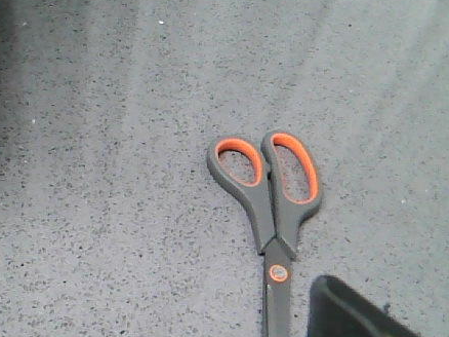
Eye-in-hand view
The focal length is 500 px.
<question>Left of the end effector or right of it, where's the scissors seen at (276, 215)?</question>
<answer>For the scissors seen at (276, 215), it's right.</answer>
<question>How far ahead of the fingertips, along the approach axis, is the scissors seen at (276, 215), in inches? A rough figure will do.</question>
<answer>7 inches forward.</answer>
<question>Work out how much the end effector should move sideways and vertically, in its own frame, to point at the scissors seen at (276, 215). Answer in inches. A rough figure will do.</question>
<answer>Move 3 inches right and 3 inches down.</answer>
